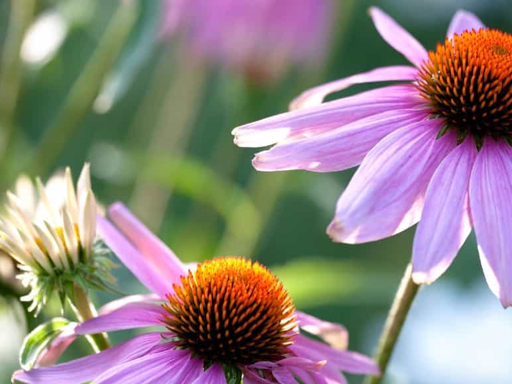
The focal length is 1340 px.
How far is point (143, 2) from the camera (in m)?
0.418
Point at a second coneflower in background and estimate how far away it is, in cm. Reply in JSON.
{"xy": [461, 160], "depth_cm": 31.9}
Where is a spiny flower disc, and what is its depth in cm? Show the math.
Position in the image: (231, 313)
Opposite edges: (167, 302), (294, 324)
Apparent span = √((294 − 167)² + (324 − 302)²) = 129 px
True span ≈ 3.0 cm
Depth = focal length × true span / apparent span = 1340 × 3.0 / 129 = 31.2 cm
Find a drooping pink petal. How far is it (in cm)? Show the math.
Position in the image: (325, 116)
Opposite edges: (235, 140), (417, 92)
Apparent span = √((417 − 235)² + (140 − 92)²) = 188 px
True span ≈ 4.5 cm
Depth = focal length × true span / apparent span = 1340 × 4.5 / 188 = 32.1 cm
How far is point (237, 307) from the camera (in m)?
0.311
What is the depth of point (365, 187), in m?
0.299
